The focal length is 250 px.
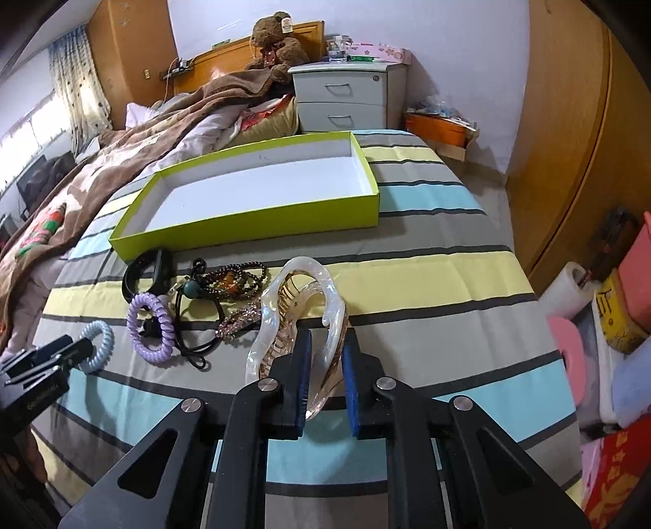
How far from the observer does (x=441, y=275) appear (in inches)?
6.71

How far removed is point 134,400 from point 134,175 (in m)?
0.674

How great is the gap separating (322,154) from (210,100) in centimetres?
91.7

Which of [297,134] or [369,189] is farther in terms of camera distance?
[297,134]

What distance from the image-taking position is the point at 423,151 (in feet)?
0.978

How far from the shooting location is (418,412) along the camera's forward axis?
63mm

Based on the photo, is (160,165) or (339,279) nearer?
(339,279)

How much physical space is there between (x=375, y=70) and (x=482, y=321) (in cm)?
91.1

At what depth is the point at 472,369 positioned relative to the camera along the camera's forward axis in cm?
12.5

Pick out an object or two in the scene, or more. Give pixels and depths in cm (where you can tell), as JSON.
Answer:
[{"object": "rhinestone clip", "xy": [240, 318], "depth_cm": 15.7}, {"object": "black wristband", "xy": [138, 273], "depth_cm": 20.2}, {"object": "beaded bracelet", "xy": [240, 281]}, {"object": "lime green box", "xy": [252, 224], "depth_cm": 19.9}, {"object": "white nightstand", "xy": [346, 98], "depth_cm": 78.8}, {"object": "wooden wardrobe", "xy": [570, 143]}]

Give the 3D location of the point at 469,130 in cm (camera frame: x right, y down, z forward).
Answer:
(65.0, -63.6, 84.3)

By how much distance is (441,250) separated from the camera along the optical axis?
0.185m

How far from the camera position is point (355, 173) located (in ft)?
0.872

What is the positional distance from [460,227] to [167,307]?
247 mm

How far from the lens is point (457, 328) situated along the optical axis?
0.473ft

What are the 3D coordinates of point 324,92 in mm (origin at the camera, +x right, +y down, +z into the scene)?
(5, -711, 798)

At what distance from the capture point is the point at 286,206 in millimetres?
187

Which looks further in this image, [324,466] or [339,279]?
[339,279]
